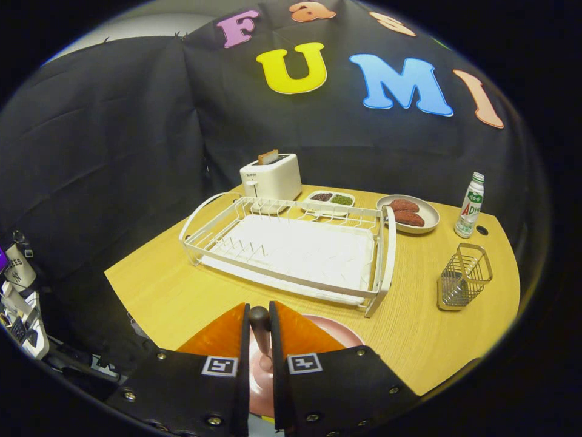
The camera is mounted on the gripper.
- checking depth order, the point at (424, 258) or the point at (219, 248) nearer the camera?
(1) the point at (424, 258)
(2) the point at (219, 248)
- (1) the point at (424, 258)
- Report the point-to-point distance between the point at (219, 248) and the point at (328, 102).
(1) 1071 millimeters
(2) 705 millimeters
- (2) 705 millimeters
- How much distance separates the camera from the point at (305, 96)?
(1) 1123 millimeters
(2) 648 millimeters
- (2) 648 millimeters
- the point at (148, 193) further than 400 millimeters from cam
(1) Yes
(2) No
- (1) Yes
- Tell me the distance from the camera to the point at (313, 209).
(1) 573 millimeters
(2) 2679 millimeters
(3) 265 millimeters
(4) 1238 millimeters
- (1) 573 millimeters
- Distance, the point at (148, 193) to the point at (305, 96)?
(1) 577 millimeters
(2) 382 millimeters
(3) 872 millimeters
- (3) 872 millimeters
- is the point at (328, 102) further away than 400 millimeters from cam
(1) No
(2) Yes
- (2) Yes
